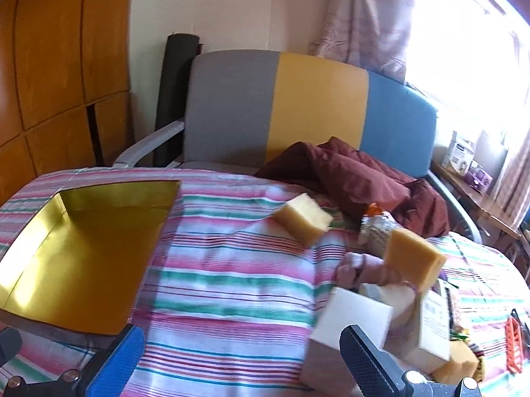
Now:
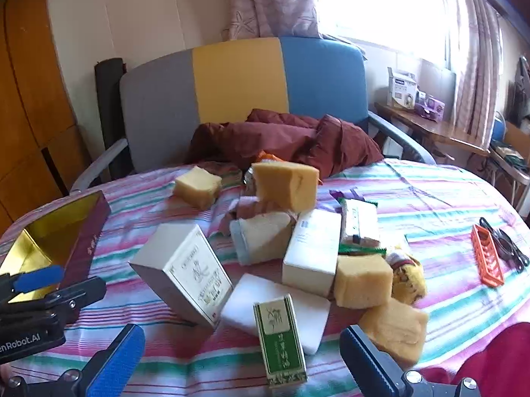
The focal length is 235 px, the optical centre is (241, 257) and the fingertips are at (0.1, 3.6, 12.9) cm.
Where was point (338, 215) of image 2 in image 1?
[441, 298]
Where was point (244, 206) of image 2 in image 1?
[370, 267]
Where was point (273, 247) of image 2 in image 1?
[396, 321]
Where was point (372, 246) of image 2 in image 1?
[458, 331]
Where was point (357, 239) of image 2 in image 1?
[451, 324]
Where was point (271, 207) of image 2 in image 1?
[394, 276]
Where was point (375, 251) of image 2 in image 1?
[460, 337]
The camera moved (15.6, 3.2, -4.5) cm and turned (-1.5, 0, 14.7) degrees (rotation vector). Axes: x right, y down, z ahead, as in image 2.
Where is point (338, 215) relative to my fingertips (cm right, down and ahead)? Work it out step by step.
In image 1: (441, 298)
Lens distortion: too large to triangulate
Depth ~ 26.6 cm
Right of the camera ~ 11.8 cm
Down from the camera ~ -5.1 cm
From the fingertips = (right, down, depth) - fingertips = (11.8, -5.1, 26.6) - (0.1, 3.6, 12.9) = (11.7, -8.7, 13.7) cm
Would closing now pinch that exact spot? no
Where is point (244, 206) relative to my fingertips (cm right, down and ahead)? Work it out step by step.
In image 1: (370, 267)
Lens distortion: too large to triangulate
Depth ~ 31.8 cm
Right of the camera = (x - centre x) * depth / focal length = (244 - 241) * 31.8 / 235 = 0.4 cm
Down from the camera = (y - centre y) * depth / focal length = (206 - 257) * 31.8 / 235 = -6.9 cm
From the fingertips = (right, down, depth) - fingertips = (0.4, -6.9, 31.8) - (0.1, 3.6, 12.9) = (0.3, -10.5, 18.9) cm
Would closing now pinch that exact spot? no
